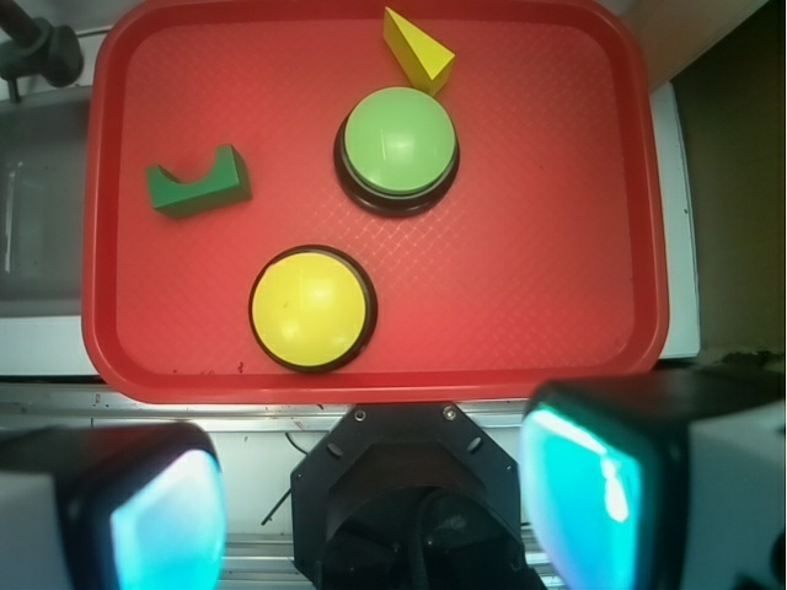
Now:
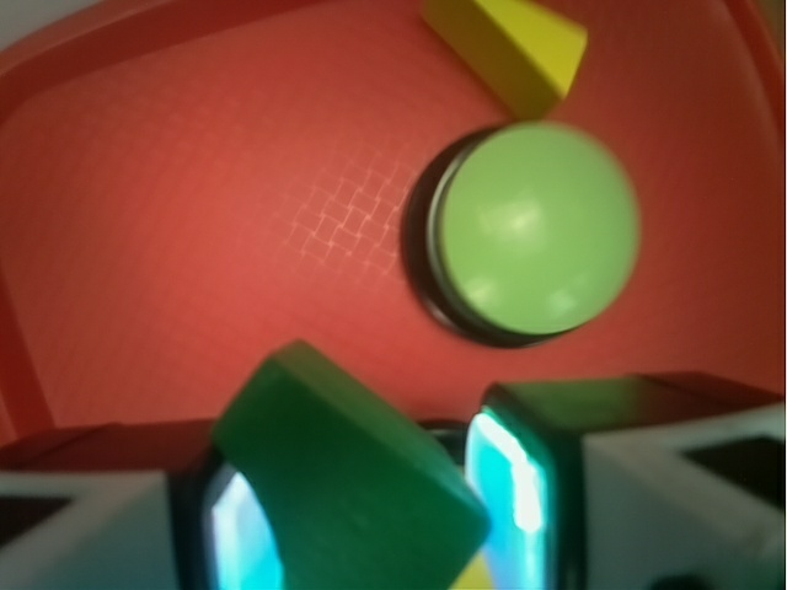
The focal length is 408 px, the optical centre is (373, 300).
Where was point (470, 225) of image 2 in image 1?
[363, 126]
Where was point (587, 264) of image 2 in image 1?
[418, 163]
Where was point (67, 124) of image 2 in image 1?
[195, 41]
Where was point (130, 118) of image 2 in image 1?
[227, 48]
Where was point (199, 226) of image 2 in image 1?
[241, 108]
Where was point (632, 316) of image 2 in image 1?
[465, 231]
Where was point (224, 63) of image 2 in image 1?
[282, 35]
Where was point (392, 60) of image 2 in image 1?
[367, 57]
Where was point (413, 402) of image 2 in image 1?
[319, 236]
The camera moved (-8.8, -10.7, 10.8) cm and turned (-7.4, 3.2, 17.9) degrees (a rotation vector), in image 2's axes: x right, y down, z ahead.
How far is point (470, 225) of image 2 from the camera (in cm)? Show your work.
In image 1: (363, 126)
Lens distortion: small
Corrected for the turn = (363, 126) rotated by (7.4, -3.2, -17.9) degrees = (274, 75)
Parallax in x = 274 - 470 = -196 px
Pixels from centre = 274 - 373 = -99 px
Depth = (focal length * move right - pixels from centre * move ahead) / parallax = (408 * (-8.8) - (-99) * 10.8) / (-196) = (-3590.4 - (-1069.2)) / (-196) = -2521.2 / (-196) = 12.9 cm
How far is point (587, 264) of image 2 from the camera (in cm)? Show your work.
In image 1: (418, 163)
Lens distortion: small
Corrected for the turn = (418, 163) rotated by (7.4, -3.2, -17.9) degrees = (342, 98)
Parallax in x = 342 - 587 = -245 px
Pixels from centre = 342 - 373 = -31 px
Depth = (focal length * move right - pixels from centre * move ahead) / parallax = (408 * (-8.8) - (-31) * 10.8) / (-245) = (-3590.4 - (-334.8)) / (-245) = -3255.6 / (-245) = 13.3 cm
